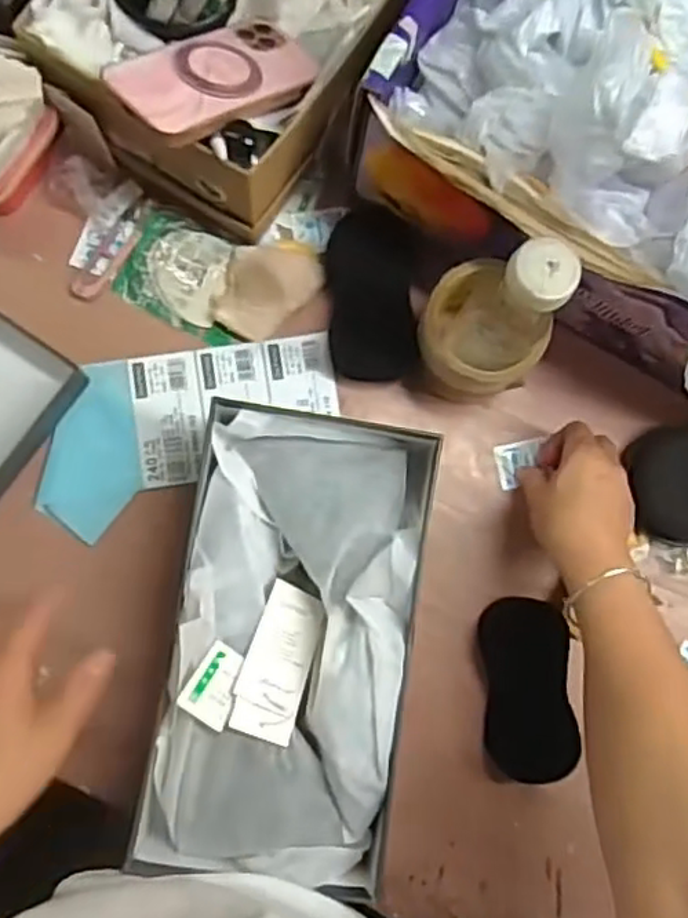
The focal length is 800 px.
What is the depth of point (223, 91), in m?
0.527
